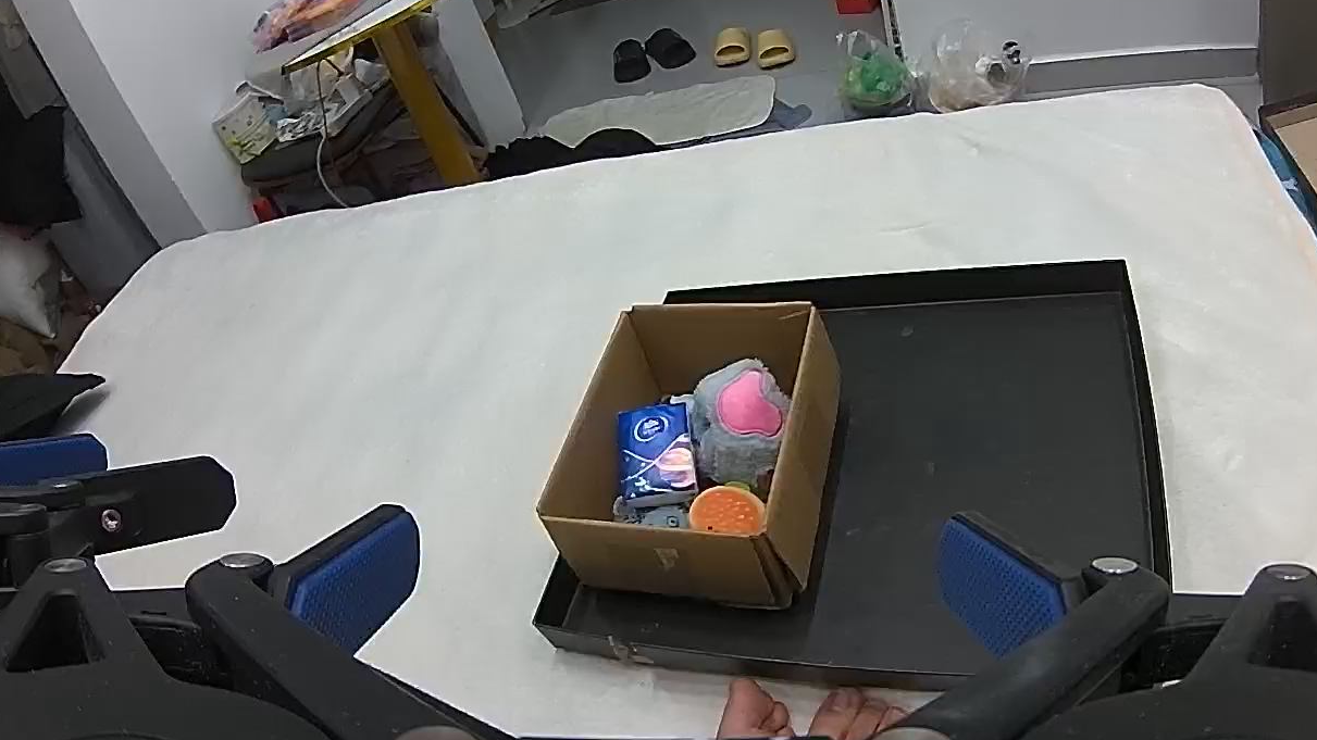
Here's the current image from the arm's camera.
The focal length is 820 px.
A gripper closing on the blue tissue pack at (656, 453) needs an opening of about two inches.
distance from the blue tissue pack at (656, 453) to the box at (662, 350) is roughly four inches
